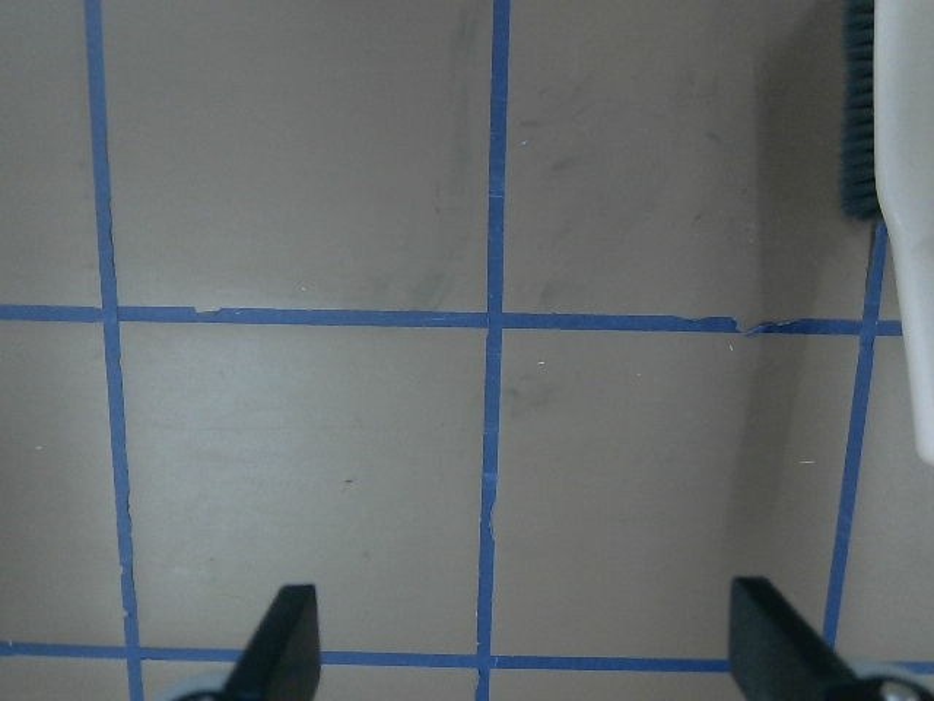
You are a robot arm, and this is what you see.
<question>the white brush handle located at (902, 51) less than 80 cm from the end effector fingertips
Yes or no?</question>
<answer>Yes.</answer>
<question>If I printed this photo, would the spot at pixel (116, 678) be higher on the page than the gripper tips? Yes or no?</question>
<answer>No.</answer>
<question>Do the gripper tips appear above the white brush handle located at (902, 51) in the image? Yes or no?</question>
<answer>No.</answer>
